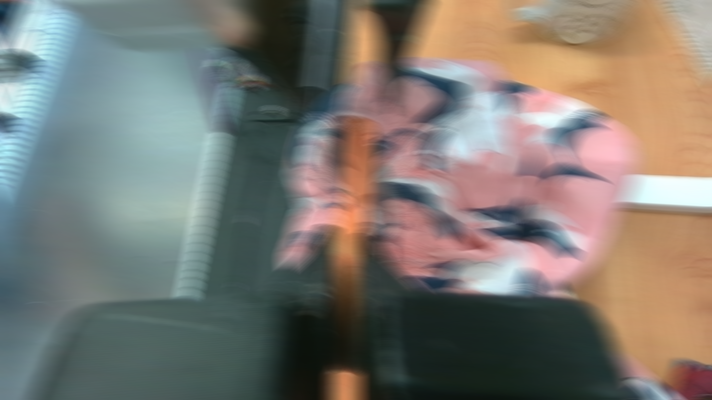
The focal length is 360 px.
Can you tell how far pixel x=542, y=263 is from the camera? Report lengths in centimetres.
28.6 cm
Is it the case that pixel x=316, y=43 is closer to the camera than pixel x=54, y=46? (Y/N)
Y
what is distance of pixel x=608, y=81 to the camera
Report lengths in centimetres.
39.5 cm
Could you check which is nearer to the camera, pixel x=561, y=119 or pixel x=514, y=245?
pixel x=514, y=245
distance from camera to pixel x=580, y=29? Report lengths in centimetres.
38.7 cm
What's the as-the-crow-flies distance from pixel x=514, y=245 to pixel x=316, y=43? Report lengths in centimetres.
36.8 cm
